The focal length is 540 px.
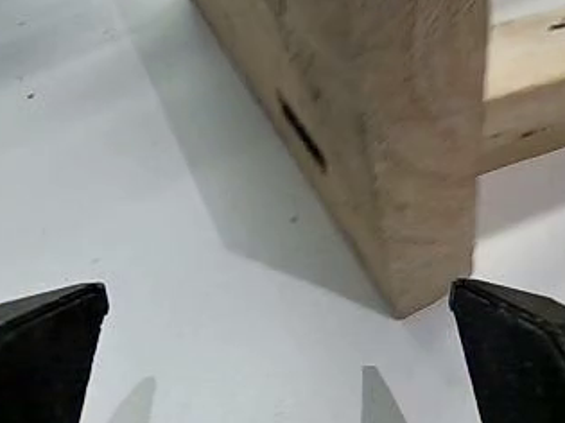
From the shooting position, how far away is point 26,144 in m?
0.231

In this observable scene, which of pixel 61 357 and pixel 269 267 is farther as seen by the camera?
pixel 269 267

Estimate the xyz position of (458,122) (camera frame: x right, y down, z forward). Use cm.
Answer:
(3.3, -1.7, 10.8)

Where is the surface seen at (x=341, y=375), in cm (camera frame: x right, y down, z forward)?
(1.6, 4.4, 14.2)

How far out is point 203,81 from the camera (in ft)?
0.773

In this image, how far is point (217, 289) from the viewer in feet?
0.545

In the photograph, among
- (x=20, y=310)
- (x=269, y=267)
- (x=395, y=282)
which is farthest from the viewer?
(x=269, y=267)

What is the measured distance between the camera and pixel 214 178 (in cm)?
19.7

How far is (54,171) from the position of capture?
21.6cm

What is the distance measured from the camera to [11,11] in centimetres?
31.7

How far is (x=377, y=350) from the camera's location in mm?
145

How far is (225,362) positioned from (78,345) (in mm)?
64

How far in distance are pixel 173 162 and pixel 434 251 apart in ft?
0.378

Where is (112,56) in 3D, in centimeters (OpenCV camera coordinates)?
(-8.1, -7.3, 26.3)

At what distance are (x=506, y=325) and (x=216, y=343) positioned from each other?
0.093 m

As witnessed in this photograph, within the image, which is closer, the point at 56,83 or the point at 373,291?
the point at 373,291

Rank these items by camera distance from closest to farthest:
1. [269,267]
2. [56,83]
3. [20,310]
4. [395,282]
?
[20,310] → [395,282] → [269,267] → [56,83]

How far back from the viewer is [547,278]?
0.481ft

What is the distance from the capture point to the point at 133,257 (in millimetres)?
180

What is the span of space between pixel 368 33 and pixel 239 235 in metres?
0.101

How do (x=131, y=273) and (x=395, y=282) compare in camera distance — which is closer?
(x=395, y=282)

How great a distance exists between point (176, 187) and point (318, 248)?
61mm

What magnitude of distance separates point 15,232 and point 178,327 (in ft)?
0.269
